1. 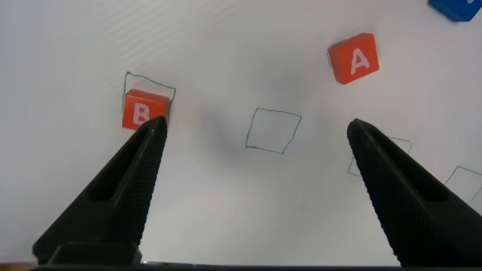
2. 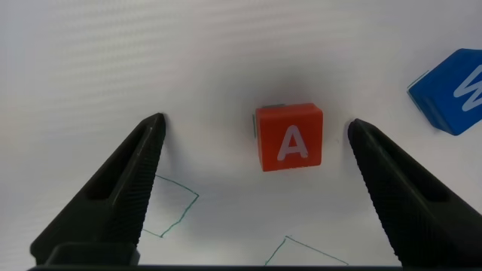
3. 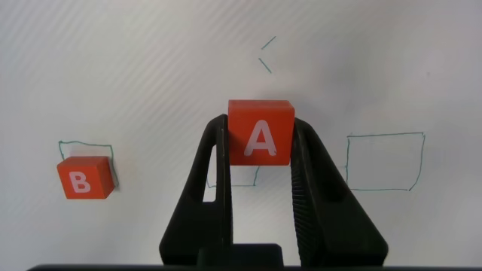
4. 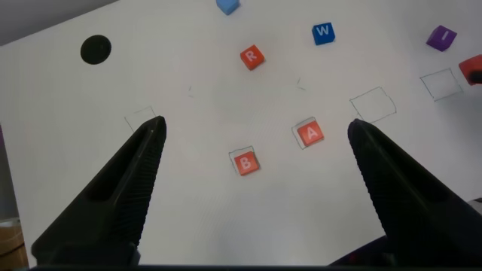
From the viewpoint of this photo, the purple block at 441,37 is 39.3 centimetres away.
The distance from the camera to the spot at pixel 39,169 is 41.1 centimetres.
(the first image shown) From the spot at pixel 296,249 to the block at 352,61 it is 22.2 centimetres.
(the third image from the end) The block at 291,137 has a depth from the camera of 11.4 centimetres.
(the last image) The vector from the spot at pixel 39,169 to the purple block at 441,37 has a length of 70.6 centimetres.
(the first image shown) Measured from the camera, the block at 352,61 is 18.4 centimetres away.
